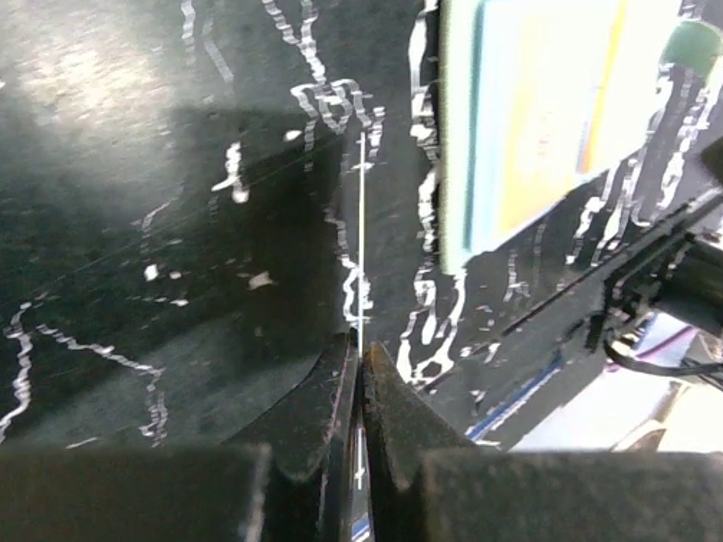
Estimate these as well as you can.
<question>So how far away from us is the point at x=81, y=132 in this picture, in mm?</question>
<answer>about 114 millimetres</answer>
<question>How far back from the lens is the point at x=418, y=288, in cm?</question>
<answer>about 22.3 centimetres</answer>
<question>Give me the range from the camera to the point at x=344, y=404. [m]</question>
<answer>about 0.099 metres</answer>
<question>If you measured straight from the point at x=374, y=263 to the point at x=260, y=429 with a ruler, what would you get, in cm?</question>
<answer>about 11.6 centimetres</answer>
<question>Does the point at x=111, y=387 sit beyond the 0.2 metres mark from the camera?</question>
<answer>no</answer>
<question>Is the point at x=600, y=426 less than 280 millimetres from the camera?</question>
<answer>no</answer>
